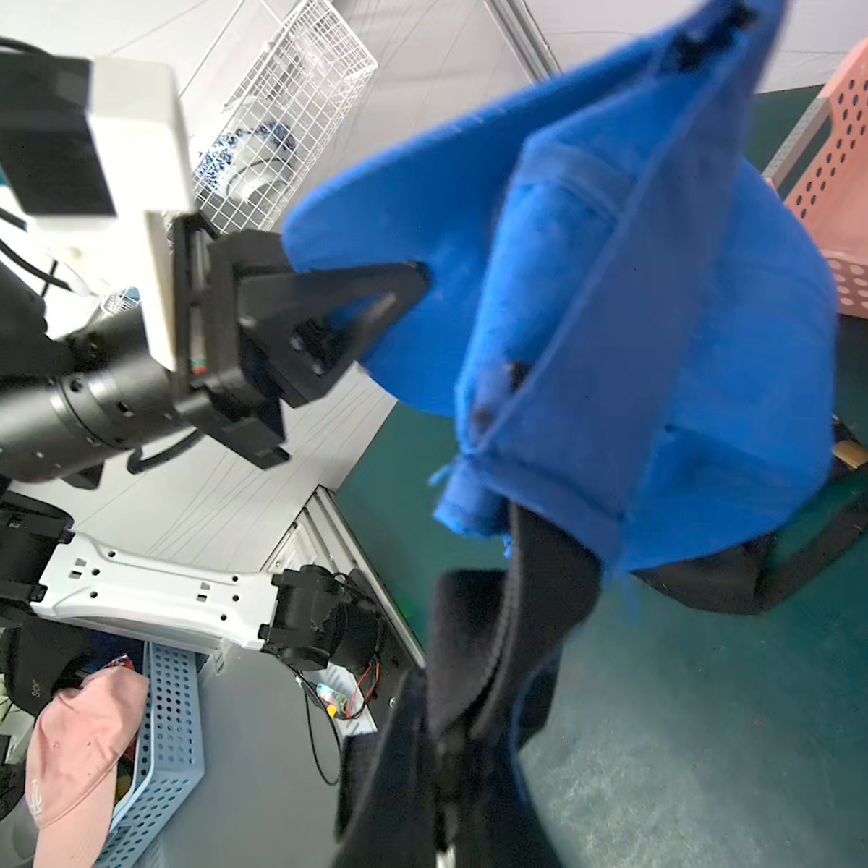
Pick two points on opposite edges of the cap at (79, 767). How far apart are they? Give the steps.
Real span ≈ 12.1 cm
Endpoints: (28, 752), (115, 778)
Span in pixels = √((115 − 28)² + (778 − 752)²) = 91 px
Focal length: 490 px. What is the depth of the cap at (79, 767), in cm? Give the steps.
Depth = focal length × real span ÷ span in pixels = 490 × 12.1 ÷ 91 = 65.2 cm
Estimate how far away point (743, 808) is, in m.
0.311
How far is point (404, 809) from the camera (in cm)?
6.1
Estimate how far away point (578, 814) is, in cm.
36.7
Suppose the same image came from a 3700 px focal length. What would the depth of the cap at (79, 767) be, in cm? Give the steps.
Depth = focal length × real span ÷ span in pixels = 3700 × 12.1 ÷ 91 = 492.0 cm
